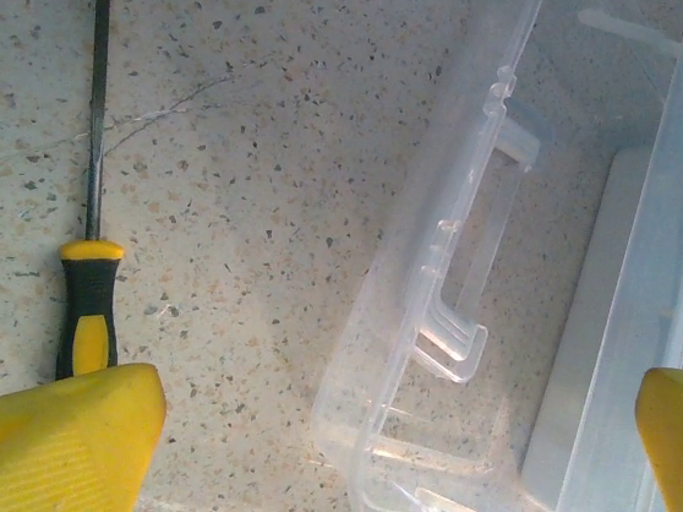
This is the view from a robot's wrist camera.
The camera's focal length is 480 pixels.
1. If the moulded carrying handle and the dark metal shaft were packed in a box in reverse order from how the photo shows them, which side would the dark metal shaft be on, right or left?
Right
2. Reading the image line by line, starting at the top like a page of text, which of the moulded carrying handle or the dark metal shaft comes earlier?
The dark metal shaft
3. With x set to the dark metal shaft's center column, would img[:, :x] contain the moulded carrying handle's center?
No
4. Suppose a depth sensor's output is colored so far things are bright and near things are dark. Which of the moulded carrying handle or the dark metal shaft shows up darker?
The dark metal shaft
